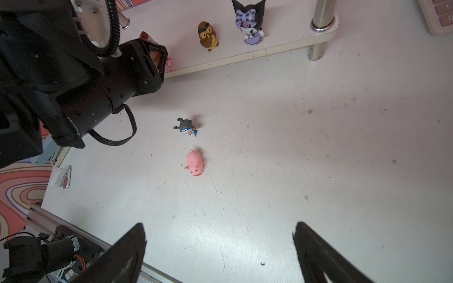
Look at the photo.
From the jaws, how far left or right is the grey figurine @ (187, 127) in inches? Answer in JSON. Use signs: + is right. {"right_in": -2.7}
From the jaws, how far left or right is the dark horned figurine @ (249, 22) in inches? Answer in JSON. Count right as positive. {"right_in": 1.7}
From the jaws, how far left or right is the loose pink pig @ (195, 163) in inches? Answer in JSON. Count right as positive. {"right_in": -2.0}
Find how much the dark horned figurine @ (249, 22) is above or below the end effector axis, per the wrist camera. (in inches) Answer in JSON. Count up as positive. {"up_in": 5.1}
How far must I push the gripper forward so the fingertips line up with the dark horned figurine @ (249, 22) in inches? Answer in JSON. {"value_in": 8.6}
